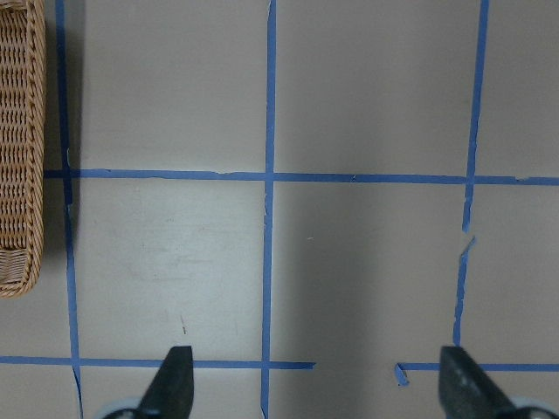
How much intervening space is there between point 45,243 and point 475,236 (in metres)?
0.521

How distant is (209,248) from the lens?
0.491 meters

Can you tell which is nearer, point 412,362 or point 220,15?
point 220,15

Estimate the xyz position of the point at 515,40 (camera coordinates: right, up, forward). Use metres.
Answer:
(0.268, 0.196, 0.463)

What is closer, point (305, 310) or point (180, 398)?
point (180, 398)

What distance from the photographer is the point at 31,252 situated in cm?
42.6

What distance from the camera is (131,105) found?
46.9 cm

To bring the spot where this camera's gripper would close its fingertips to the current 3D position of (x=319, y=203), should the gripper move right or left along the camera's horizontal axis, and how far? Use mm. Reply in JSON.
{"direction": "right", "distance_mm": 32}

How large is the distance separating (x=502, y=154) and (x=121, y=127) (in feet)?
1.474

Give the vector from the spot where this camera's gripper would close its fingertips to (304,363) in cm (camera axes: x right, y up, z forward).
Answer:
(1.6, -13.5, 35.1)

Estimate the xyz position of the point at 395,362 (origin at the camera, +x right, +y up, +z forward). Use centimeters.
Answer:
(14.3, -19.2, 51.2)

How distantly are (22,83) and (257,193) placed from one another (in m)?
0.290

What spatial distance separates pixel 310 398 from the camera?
1.696 feet

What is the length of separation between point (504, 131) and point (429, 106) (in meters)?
0.095

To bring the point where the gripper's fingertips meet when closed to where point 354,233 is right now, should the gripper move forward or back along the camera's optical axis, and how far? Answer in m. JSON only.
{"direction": "forward", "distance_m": 0.330}

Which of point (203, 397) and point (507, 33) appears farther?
point (203, 397)

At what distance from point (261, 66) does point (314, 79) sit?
0.062 metres

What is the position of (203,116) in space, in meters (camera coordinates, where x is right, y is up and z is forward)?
(-0.091, 0.110, 0.471)

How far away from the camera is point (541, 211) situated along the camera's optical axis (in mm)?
489

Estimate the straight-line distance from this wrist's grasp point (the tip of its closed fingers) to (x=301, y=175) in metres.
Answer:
0.336

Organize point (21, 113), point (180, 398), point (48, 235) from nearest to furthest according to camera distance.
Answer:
point (180, 398), point (21, 113), point (48, 235)

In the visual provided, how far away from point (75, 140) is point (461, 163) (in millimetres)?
455

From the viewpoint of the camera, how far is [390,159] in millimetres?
479

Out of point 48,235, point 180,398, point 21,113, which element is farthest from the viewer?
point 48,235

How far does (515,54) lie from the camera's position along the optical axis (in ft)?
1.526

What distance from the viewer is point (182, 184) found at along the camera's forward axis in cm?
48.1

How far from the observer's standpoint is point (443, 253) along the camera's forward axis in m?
0.494
